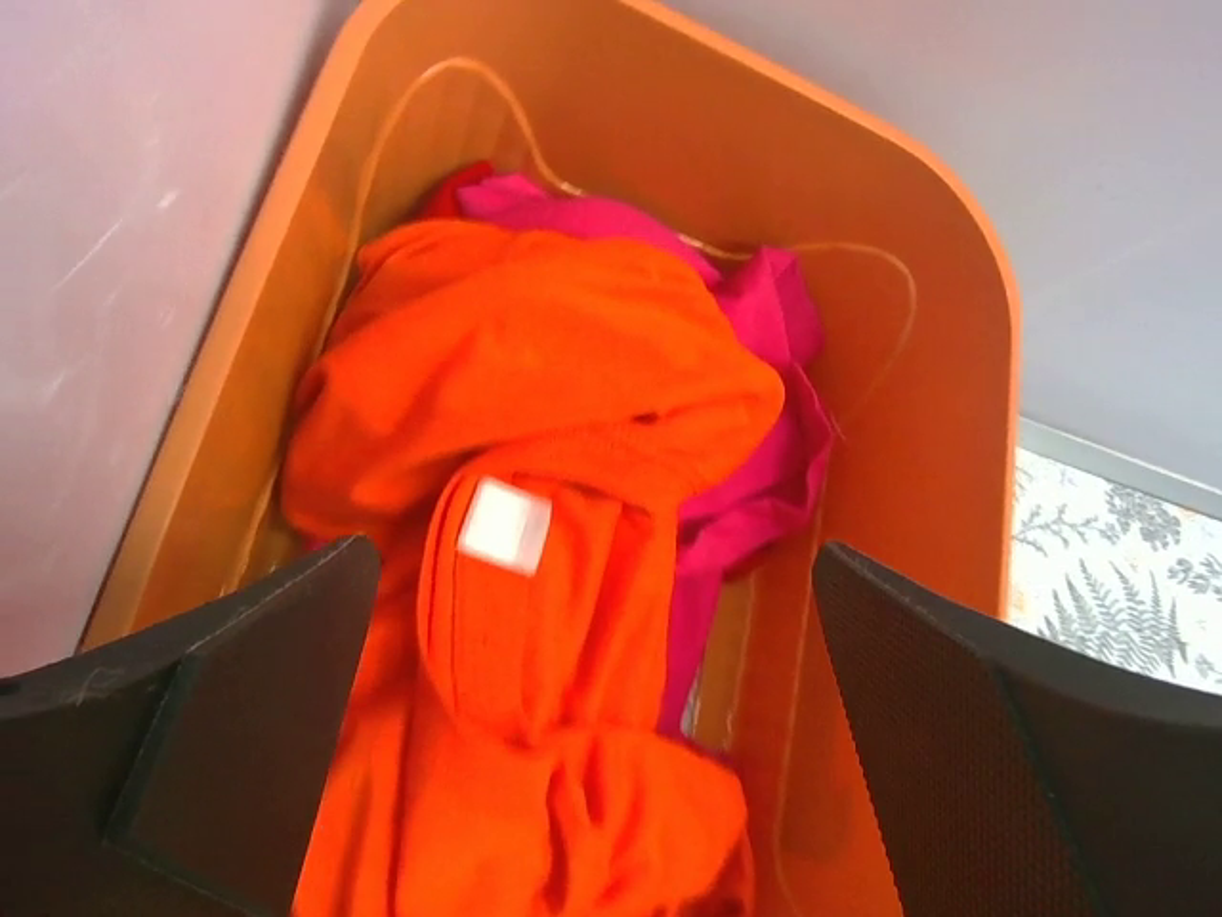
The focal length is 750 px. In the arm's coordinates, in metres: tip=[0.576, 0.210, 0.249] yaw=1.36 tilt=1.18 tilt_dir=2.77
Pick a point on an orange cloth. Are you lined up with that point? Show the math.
Orange cloth: pixel (503, 782)
Going straight down, the gripper lands at: (463, 606)
Error right in the image ≈ 0.015 m
Error up in the image ≈ -0.056 m
Image right, in the arm's axes = (cos(yaw), sin(yaw)) = (cos(1.36), sin(1.36)) = (0.209, 0.978)
Image up, in the arm's axes = (-sin(yaw), cos(yaw)) = (-0.978, 0.209)
Move = error right * image right + error up * image up = 0.015 * (0.209, 0.978) + (-0.056) * (-0.978, 0.209) = (0.058, 0.003) m
New position = tip + move = (0.576, 0.210) + (0.058, 0.003) = (0.634, 0.213) m
Distance to move = sqrt(0.058^2 + 0.003^2) = 0.058 m
Lined up (within 0.02 m)? 0.058 >= 0.02, so no
